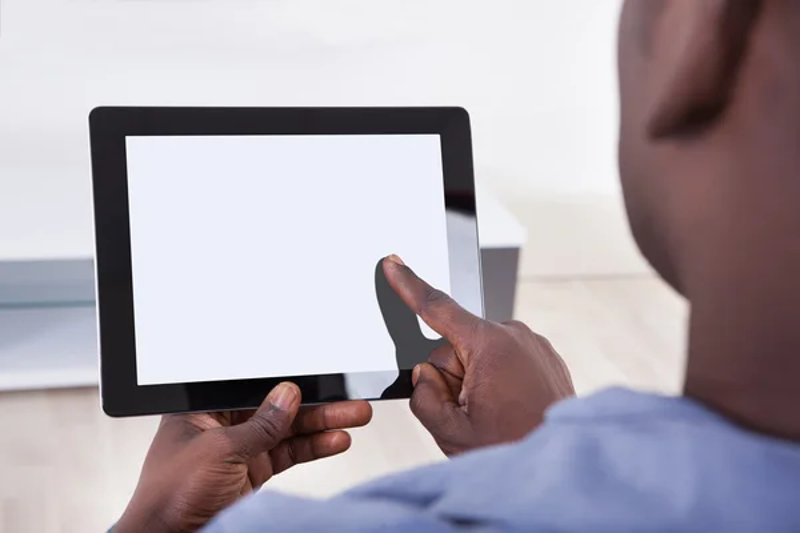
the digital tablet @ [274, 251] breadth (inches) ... 9.6
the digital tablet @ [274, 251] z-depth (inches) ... 35.6
